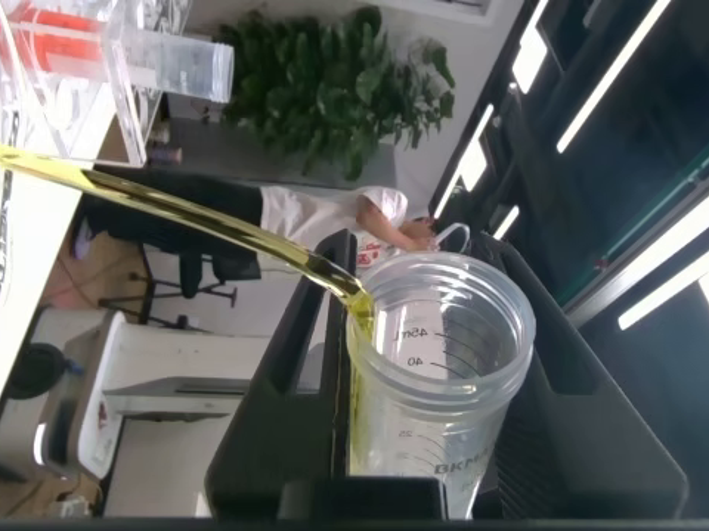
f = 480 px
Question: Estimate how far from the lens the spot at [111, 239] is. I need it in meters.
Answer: 2.58

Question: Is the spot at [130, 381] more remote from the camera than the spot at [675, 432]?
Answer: no

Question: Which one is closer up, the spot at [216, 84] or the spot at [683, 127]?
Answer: spot at [216, 84]

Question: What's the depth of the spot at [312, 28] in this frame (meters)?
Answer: 2.76

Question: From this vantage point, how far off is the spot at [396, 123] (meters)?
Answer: 3.13

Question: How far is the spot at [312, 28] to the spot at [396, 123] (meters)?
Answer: 0.76

